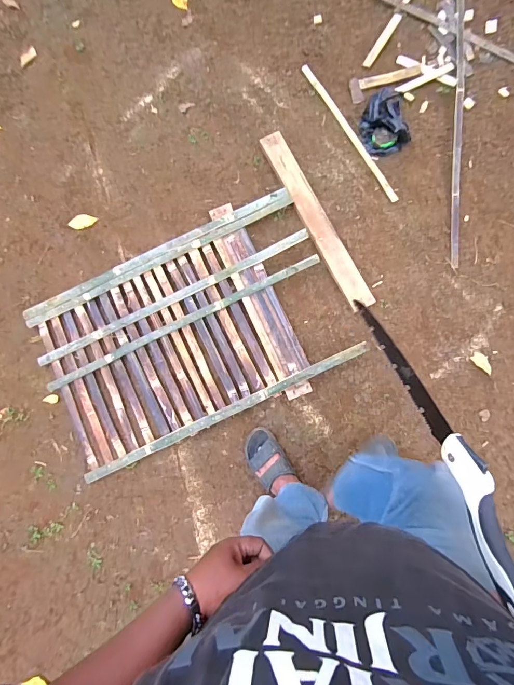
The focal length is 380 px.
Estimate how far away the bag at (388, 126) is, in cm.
135.3
